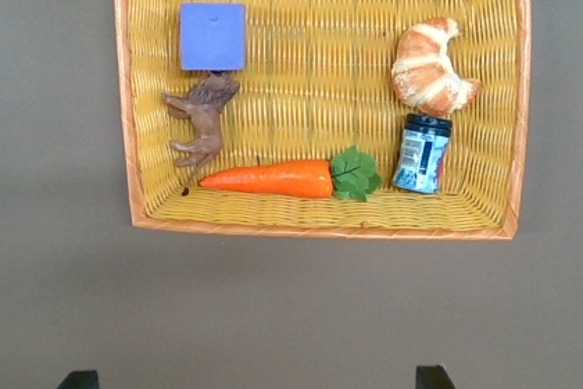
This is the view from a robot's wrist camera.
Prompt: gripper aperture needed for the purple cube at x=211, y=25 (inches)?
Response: 2.4 inches

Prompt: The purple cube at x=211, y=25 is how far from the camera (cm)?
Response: 50.1 centimeters

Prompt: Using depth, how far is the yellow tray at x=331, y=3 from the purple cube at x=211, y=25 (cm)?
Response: 13.2 centimeters

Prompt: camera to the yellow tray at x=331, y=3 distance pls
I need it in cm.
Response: 55.3 centimeters

